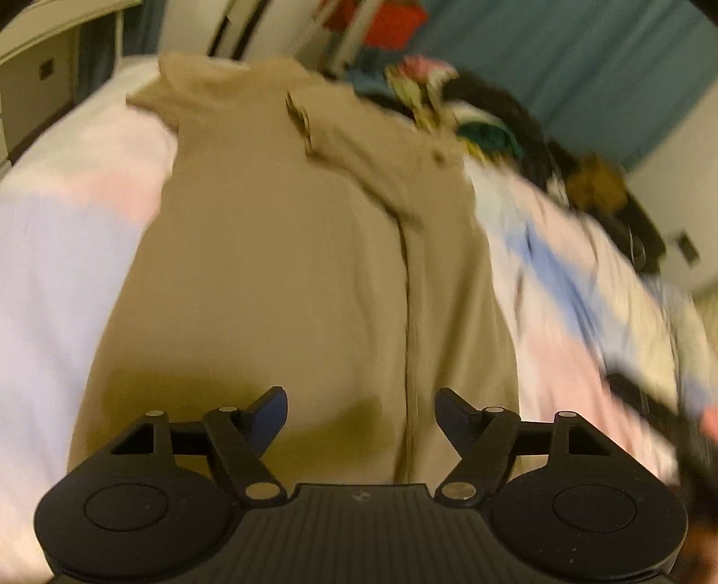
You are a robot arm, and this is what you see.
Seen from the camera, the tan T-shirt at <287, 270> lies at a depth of 11.3 in.
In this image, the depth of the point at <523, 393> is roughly 14.0 in.
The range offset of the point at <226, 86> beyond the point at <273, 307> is 3.6 in.
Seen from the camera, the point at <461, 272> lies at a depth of 15.3 in.
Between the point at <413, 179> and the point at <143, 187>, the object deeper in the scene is the point at <413, 179>.
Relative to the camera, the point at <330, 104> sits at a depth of 17.8 in.
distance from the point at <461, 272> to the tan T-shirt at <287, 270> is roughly 8.3 in
